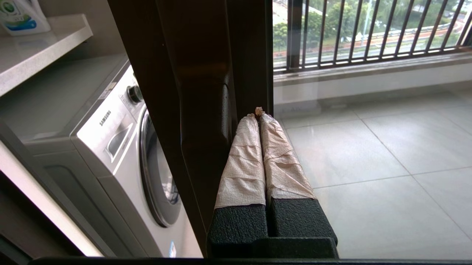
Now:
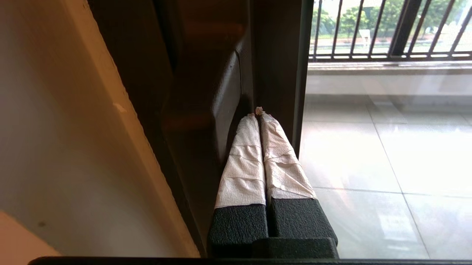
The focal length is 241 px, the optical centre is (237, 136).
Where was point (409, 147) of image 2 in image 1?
[303, 146]
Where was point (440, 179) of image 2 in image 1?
[328, 170]
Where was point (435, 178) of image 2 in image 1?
[324, 170]
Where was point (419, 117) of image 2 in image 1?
[310, 119]
